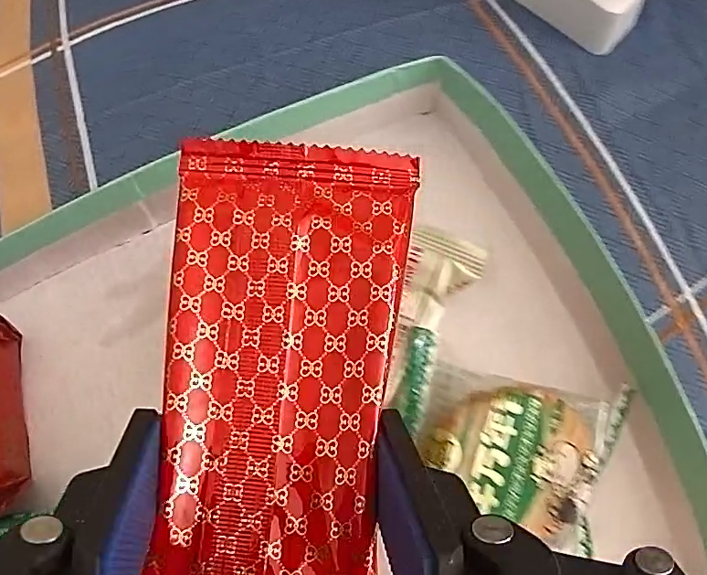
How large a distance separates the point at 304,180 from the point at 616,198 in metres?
0.153

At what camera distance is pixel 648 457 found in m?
0.166

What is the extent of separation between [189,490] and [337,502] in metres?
0.029

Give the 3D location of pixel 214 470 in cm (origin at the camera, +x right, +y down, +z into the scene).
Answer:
(-2.6, 3.6, 10.3)

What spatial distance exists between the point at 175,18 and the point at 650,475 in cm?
27.9

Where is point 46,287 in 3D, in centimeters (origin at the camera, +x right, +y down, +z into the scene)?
(-11.7, 0.0, 19.3)

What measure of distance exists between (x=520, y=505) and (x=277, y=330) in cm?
9.1

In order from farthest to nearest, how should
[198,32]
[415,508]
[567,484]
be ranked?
[198,32] → [567,484] → [415,508]

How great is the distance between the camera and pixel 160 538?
9.9 cm

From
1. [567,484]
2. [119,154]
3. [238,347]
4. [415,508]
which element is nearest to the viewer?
[415,508]

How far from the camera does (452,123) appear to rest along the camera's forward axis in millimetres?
213

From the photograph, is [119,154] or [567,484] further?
[119,154]

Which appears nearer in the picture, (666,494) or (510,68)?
(666,494)

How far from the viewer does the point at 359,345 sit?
0.109 m

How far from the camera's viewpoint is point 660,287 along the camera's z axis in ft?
0.637

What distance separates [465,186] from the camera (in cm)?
20.9

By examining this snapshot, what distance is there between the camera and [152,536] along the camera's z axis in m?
0.099

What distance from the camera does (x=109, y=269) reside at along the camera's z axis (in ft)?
0.644

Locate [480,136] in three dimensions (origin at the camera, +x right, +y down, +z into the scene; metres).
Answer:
(0.048, -0.055, 0.201)

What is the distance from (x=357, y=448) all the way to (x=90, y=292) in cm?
13.4

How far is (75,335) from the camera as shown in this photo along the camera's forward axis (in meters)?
0.187

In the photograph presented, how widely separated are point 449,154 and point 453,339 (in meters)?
0.074

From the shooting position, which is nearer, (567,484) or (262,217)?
(262,217)
